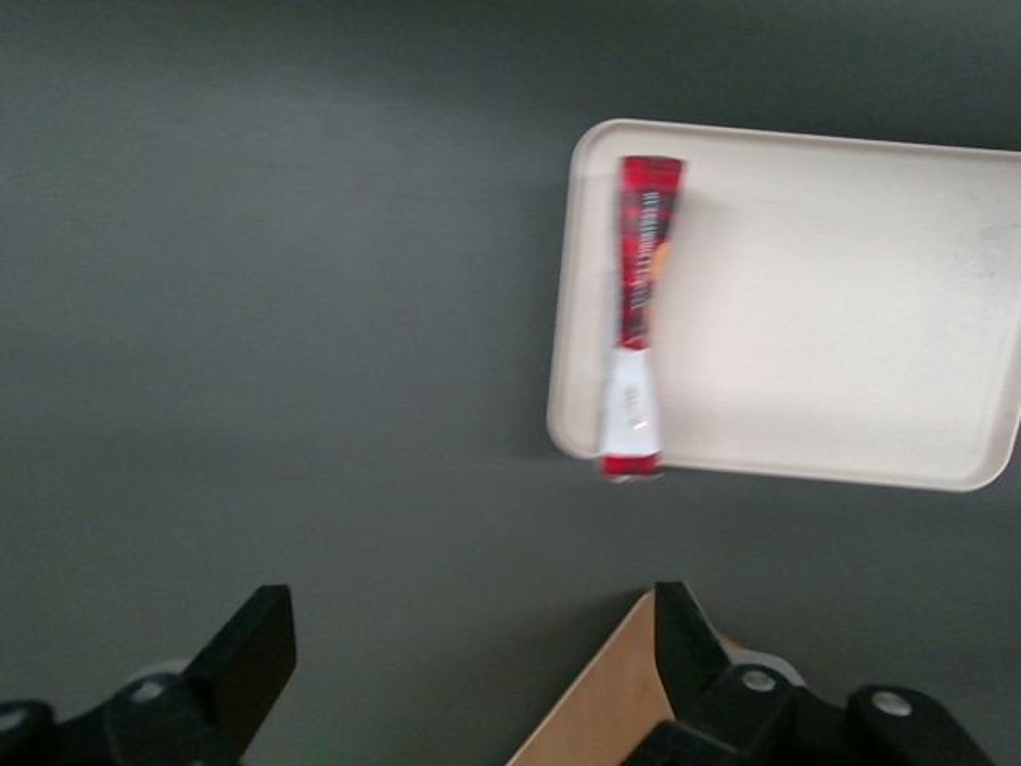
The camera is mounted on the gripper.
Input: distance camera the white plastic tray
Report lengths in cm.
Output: Maybe 48.8cm.
